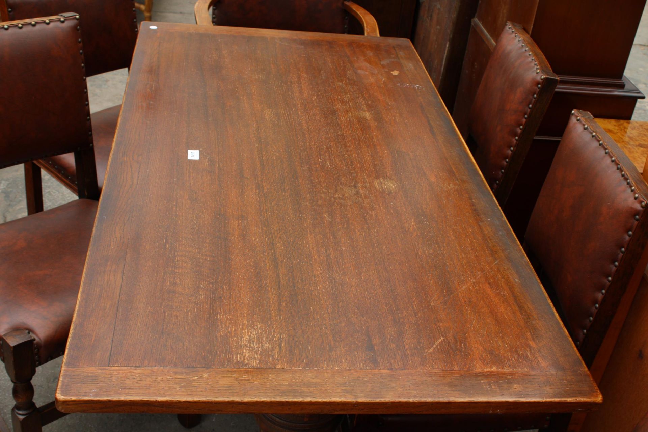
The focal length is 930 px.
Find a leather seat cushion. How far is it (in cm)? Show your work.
Location: (100, 150)
Opposite edges: (60, 180), (120, 105)
Apparent size = √((120 − 60)² + (180 − 105)²) = 96 px
True size ≈ 26.3 cm
Depth = focal length × true size / apparent size = 930 × 26.3 / 96 = 254.8 cm
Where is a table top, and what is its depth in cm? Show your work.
Location: (305, 244)
Opposite edges: (107, 174), (600, 400)
Apparent size = √((600 − 107)² + (400 − 174)²) = 542 px
True size ≈ 102.8 cm
Depth = focal length × true size / apparent size = 930 × 102.8 / 542 = 176.4 cm
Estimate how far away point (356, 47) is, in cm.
254.8
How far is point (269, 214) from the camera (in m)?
1.84
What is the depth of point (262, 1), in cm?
287.2
